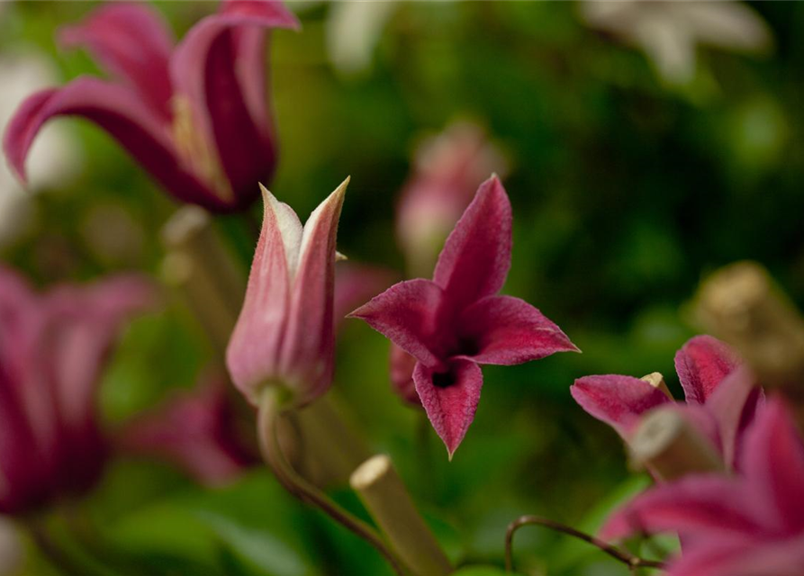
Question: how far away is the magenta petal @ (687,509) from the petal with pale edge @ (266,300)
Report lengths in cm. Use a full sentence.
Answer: The petal with pale edge @ (266,300) and the magenta petal @ (687,509) sit about 9.3 cm from each other.

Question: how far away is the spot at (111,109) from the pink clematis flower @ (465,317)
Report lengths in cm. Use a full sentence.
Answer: The pink clematis flower @ (465,317) and the spot at (111,109) sit about 10.1 cm from each other.

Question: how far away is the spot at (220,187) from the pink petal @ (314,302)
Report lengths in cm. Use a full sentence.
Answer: The pink petal @ (314,302) and the spot at (220,187) sit about 7.5 cm from each other.

